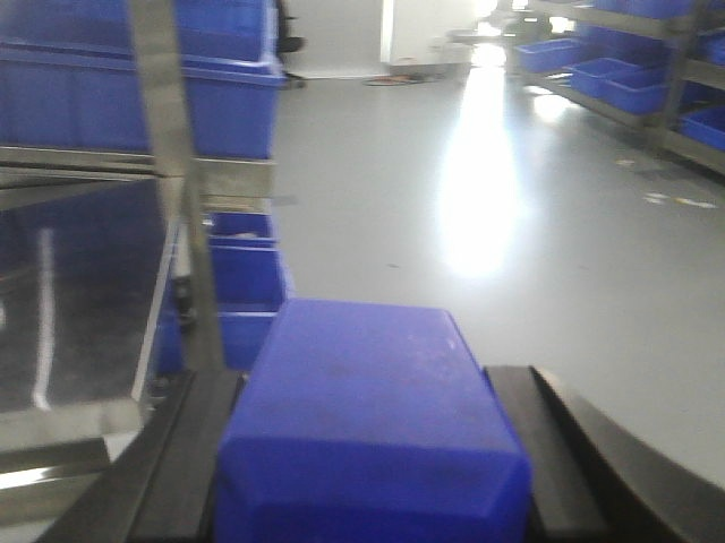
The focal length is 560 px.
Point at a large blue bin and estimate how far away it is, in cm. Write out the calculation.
Position in the image: (368, 434)
Edges: (230, 421), (508, 421)
Span in the image = 508 − 230 = 278 px
True span ≈ 3.9 cm
Depth = focal length × true span ÷ span in the image = 560 × 3.9 ÷ 278 = 7.9 cm
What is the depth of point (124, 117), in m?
0.974
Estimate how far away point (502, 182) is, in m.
2.939
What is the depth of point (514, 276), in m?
2.080
